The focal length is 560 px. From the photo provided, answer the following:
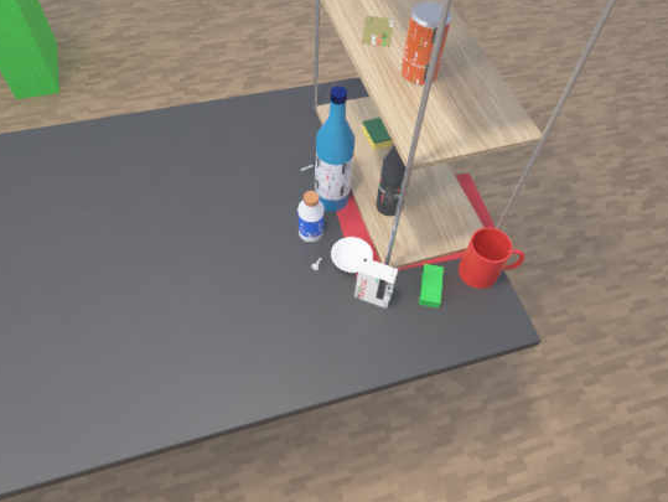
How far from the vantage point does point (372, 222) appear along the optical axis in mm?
1193

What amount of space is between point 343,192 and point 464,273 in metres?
0.30

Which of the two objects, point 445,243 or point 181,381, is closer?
point 181,381

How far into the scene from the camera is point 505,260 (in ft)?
3.45

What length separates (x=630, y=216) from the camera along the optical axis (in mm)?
2147

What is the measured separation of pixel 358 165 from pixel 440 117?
368 mm

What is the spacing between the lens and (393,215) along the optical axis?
120.1 centimetres

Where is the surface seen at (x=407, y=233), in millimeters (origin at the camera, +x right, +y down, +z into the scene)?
(156, -37, 1181)

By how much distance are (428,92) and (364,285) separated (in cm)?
42.5

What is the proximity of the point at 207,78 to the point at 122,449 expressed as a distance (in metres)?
1.89

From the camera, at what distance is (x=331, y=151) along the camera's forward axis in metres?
1.06

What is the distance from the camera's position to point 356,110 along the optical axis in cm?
138.0

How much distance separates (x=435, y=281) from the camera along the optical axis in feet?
3.64

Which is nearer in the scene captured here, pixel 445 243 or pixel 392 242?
pixel 392 242

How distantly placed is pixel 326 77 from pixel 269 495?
175.6 cm

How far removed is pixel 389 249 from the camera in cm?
106.3

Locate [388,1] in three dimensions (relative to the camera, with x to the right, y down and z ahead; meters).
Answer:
(0.109, -0.497, 1.110)

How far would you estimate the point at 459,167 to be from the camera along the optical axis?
2.25 m

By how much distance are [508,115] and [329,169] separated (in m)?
0.35

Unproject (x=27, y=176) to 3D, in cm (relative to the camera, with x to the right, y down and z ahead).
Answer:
(-67.1, -16.3, 123.8)
